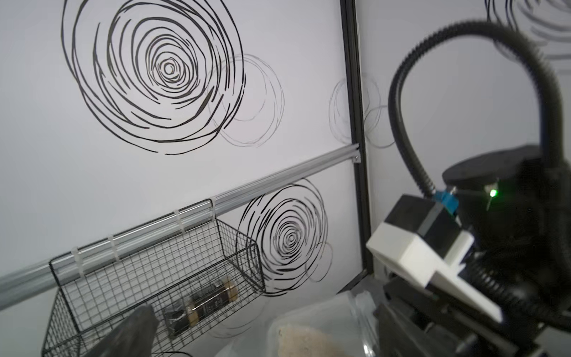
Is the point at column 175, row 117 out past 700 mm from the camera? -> no
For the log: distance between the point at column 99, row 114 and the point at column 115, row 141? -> 45 mm
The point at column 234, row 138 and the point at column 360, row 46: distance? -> 472 mm
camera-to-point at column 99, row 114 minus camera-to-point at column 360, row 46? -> -360 mm
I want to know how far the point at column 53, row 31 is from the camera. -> 316 mm
